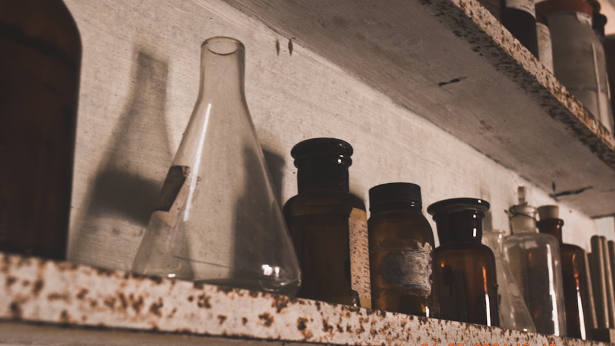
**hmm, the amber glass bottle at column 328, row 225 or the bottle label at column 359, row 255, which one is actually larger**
The amber glass bottle is bigger in reality.

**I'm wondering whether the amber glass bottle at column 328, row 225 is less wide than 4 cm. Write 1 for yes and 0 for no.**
0

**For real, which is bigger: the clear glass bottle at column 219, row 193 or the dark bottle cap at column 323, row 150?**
The clear glass bottle comes out bigger.

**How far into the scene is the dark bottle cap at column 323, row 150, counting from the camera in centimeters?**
76.8 cm or so.

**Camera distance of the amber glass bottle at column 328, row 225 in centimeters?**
74.2 cm.

